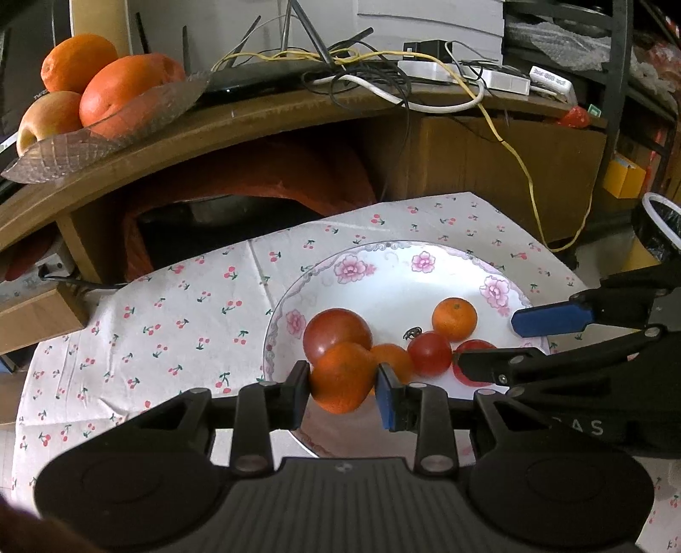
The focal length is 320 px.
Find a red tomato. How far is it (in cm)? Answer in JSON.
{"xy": [429, 350], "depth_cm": 18.4}
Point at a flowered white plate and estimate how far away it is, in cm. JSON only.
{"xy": [391, 283], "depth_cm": 24.9}
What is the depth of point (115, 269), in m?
0.30
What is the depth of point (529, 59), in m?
0.50
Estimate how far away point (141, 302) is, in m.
0.27
